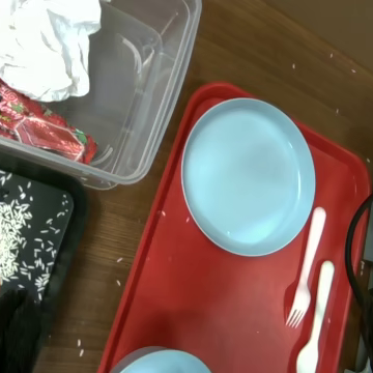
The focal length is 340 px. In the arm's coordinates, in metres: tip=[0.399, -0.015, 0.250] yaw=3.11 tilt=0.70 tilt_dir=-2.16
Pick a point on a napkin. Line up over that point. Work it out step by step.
Napkin: pixel (24, 41)
Spot straight below the gripper: (92, 250)
Offset right in the image ≈ -0.070 m
Offset up in the image ≈ 0.178 m
Image right, in the arm's axes = (cos(yaw), sin(yaw)) = (cos(3.11), sin(3.11)) = (-1.000, 0.032)
Image up, in the arm's axes = (-sin(yaw), cos(yaw)) = (-0.032, -1.000)
Move = offset right × image right + offset up × image up = -0.070 × (-1.000, 0.032) + 0.178 × (-0.032, -1.000) = (0.064, -0.180) m
New position = tip + move = (0.399, -0.015) + (0.064, -0.180) = (0.463, -0.195) m
Length of the move = √(0.064² + (-0.180)²) = 0.191 m
Lined up before moving (within 0.02 m)? 0.191 ≥ 0.02, so no
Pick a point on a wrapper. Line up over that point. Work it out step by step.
Wrapper: pixel (13, 109)
Spot straight below the gripper: (92, 250)
Offset right in the image ≈ -0.076 m
Offset up in the image ≈ 0.128 m
Image right, in the arm's axes = (cos(yaw), sin(yaw)) = (cos(3.11), sin(3.11)) = (-1.000, 0.032)
Image up, in the arm's axes = (-sin(yaw), cos(yaw)) = (-0.032, -1.000)
Move = offset right × image right + offset up × image up = -0.076 × (-1.000, 0.032) + 0.128 × (-0.032, -1.000) = (0.072, -0.130) m
New position = tip + move = (0.399, -0.015) + (0.072, -0.130) = (0.471, -0.145) m
Length of the move = √(0.072² + (-0.130)²) = 0.149 m
Lined up before moving (within 0.02 m)? 0.149 ≥ 0.02, so no
